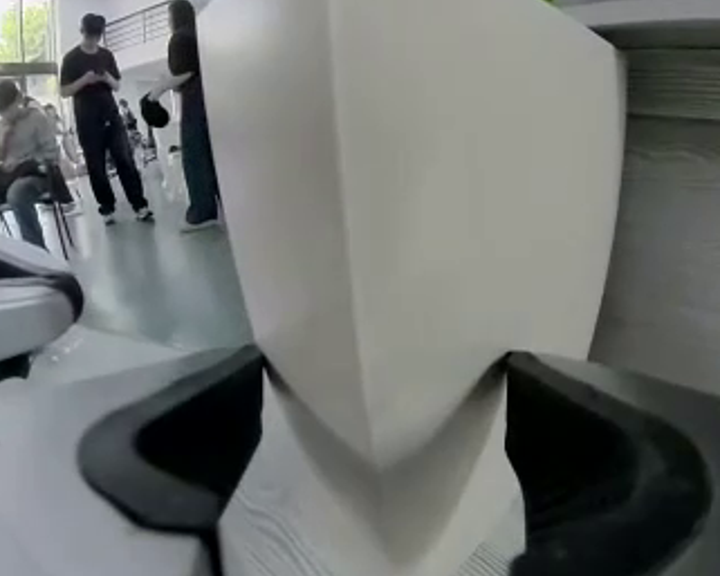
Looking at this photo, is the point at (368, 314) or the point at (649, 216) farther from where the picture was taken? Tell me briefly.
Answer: The point at (649, 216), by depth.
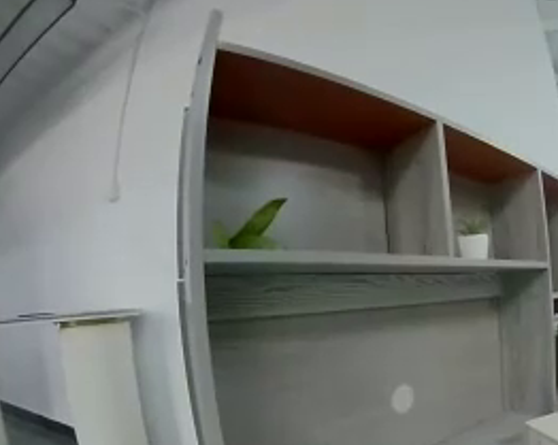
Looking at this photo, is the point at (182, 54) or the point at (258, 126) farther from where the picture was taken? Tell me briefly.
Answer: The point at (182, 54), by depth.
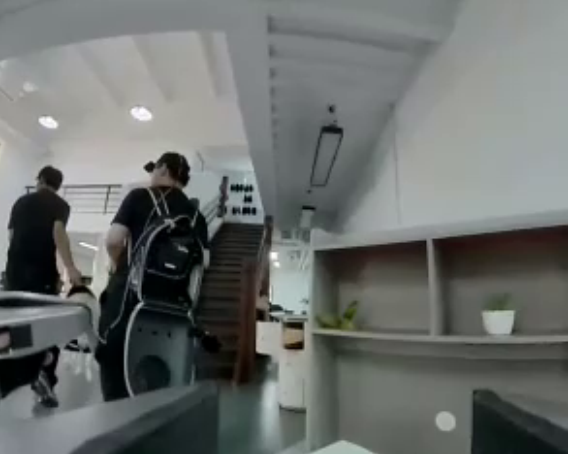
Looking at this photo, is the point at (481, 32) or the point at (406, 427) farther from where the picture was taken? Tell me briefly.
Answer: The point at (481, 32), by depth.
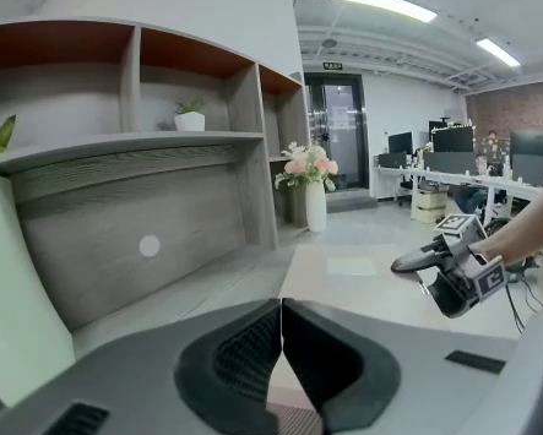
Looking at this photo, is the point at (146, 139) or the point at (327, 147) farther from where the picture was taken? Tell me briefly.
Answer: The point at (327, 147), by depth.
